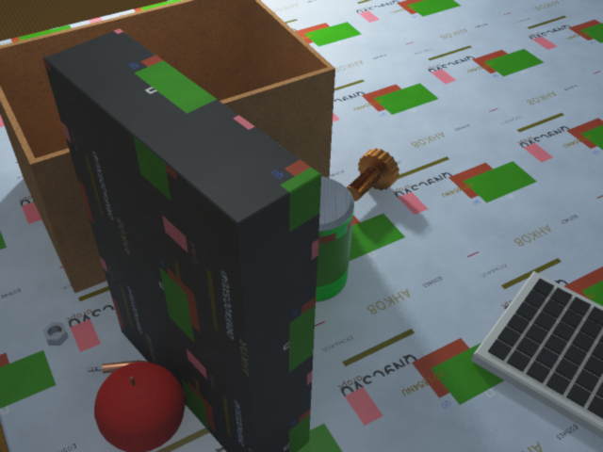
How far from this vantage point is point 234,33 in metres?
0.833

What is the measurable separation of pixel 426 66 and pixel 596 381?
0.540 metres

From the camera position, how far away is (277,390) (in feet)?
1.596

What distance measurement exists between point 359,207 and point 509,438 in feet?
0.999

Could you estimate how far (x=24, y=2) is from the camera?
9.142 ft

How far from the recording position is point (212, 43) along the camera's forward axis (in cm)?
82.7

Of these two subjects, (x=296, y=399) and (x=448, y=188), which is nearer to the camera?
(x=296, y=399)

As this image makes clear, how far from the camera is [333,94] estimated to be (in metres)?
0.706

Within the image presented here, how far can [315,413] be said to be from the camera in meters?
0.607

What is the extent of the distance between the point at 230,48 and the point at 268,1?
0.323 m

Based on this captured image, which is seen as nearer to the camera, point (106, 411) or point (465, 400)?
point (106, 411)

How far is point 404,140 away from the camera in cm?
87.8

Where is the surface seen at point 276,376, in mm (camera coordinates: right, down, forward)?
(-17, 103, 473)

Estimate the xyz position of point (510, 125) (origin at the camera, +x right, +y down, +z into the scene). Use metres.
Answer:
(0.272, -0.131, 0.903)

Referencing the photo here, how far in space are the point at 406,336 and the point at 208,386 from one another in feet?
0.728

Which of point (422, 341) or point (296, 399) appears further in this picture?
point (422, 341)

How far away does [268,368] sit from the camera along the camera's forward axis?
457 millimetres
